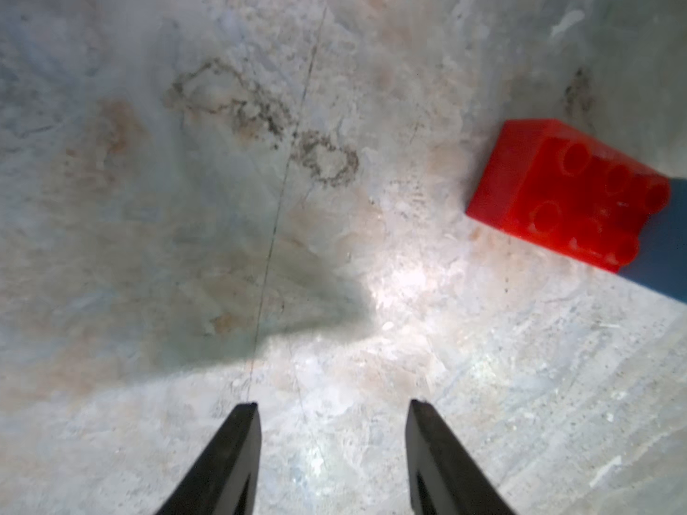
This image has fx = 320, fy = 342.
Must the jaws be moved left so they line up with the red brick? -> Nope
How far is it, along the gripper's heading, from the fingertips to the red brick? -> 0.026 m
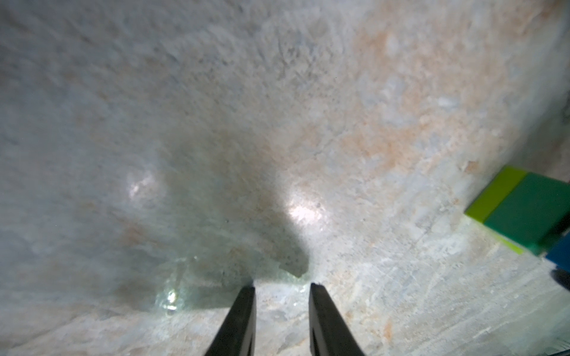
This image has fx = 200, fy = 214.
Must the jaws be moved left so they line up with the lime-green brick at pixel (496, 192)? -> Nope
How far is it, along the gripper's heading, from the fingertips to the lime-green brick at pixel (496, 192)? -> 0.031 m
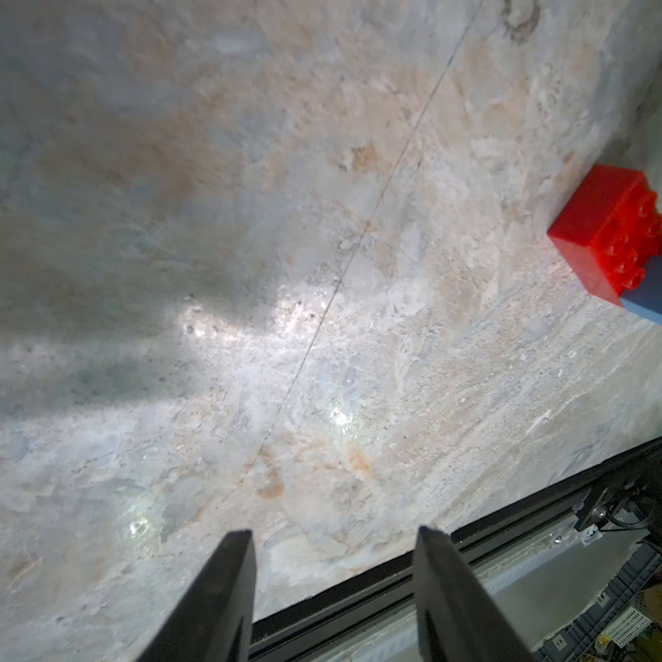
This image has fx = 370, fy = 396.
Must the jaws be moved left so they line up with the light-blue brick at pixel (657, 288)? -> Nope
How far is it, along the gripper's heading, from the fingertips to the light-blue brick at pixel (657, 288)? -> 0.089 m
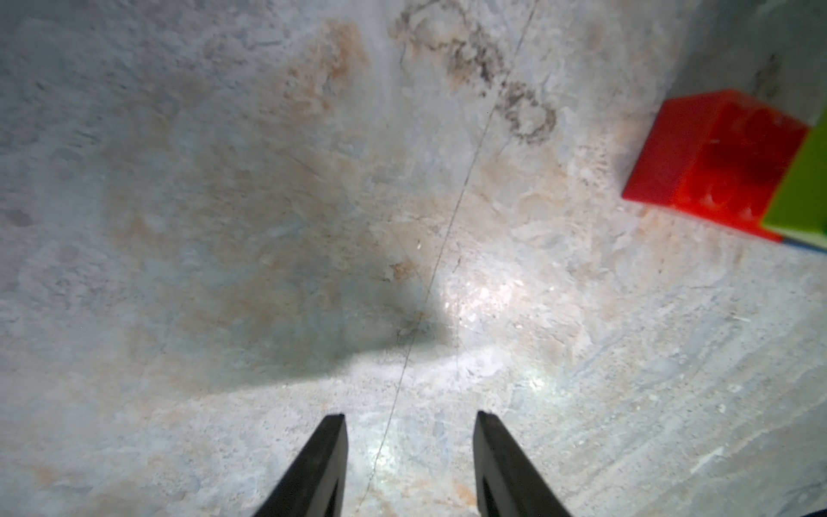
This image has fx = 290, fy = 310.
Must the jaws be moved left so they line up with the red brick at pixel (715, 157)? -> Nope
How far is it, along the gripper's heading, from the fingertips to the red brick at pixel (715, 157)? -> 0.029 m
